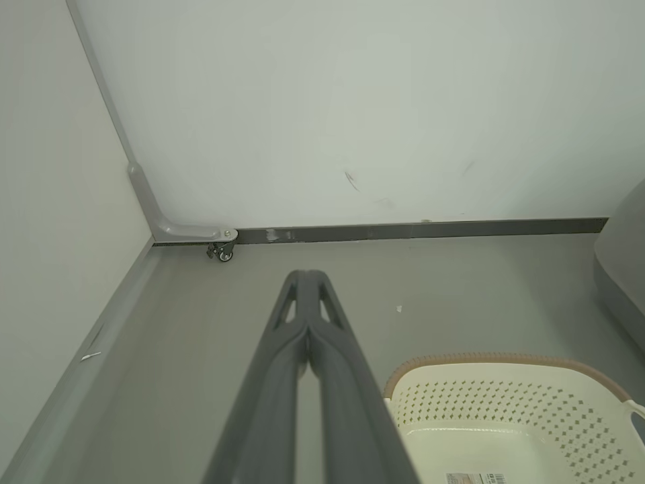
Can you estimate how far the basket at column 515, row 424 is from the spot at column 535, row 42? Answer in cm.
62.4 centimeters
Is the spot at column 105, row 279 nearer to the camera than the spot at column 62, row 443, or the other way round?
The spot at column 62, row 443
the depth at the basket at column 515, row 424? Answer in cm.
46.4 centimeters
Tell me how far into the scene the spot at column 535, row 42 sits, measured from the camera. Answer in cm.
56.7 centimeters
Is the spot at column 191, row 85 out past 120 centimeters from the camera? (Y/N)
N
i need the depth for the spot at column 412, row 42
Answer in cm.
57.1 centimeters
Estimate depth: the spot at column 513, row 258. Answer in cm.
77.5 centimeters
